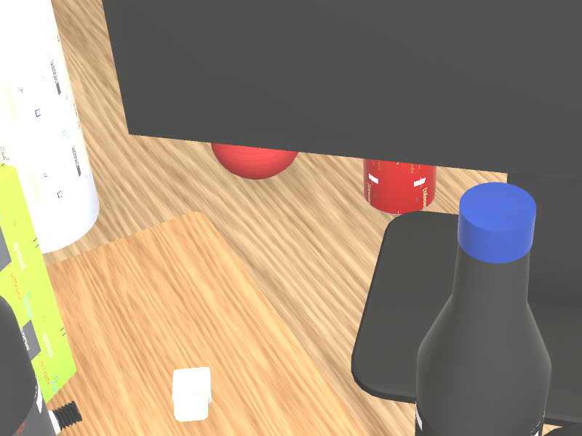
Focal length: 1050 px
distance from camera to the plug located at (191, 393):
633 millimeters.
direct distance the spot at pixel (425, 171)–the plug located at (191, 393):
233 millimeters.
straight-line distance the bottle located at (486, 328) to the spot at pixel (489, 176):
368 millimeters.
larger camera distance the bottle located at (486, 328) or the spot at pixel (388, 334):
The spot at pixel (388, 334).
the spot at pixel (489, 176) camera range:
789 millimeters.
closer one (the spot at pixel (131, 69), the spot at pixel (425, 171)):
The spot at pixel (131, 69).
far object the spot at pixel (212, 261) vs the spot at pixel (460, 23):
The spot at pixel (212, 261).
